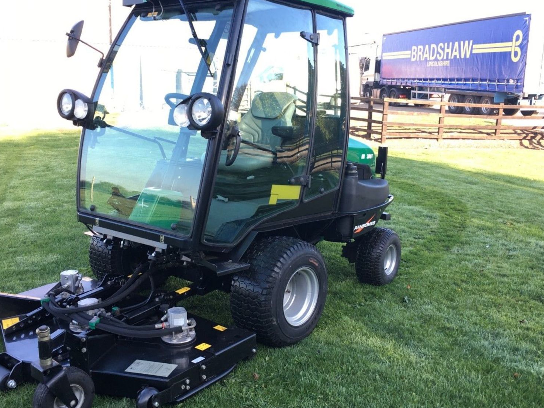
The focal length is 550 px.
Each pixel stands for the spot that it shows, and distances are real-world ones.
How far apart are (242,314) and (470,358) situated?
1475 mm

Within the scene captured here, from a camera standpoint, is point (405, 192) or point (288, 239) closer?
point (288, 239)

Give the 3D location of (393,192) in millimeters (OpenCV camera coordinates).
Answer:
(1937, -192, 8786)

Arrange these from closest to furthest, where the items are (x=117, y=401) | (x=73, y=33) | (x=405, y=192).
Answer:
(x=117, y=401) < (x=73, y=33) < (x=405, y=192)

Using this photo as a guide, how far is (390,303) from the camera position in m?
4.39

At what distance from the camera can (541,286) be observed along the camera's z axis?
4.87m

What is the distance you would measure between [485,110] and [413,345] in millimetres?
20178

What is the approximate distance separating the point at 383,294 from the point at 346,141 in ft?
4.46

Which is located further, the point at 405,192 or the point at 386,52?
the point at 386,52

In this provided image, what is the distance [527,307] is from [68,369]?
3.48 metres

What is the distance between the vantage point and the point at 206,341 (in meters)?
3.17

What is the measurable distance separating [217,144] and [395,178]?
23.3 feet

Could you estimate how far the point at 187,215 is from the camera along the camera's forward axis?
316 cm

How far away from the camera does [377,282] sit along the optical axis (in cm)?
472

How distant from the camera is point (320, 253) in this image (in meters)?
3.75

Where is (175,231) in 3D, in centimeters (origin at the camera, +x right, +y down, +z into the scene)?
(-55, 16, 317)

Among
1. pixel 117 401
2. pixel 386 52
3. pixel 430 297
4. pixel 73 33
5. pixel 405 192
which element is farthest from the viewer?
pixel 386 52

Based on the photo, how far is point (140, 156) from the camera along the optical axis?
137 inches

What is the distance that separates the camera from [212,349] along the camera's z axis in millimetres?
3070

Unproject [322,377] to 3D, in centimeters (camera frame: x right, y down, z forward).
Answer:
(29, 100, 320)

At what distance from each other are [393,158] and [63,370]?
10.3 meters

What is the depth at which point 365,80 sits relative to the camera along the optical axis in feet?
106

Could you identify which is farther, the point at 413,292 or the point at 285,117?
the point at 413,292
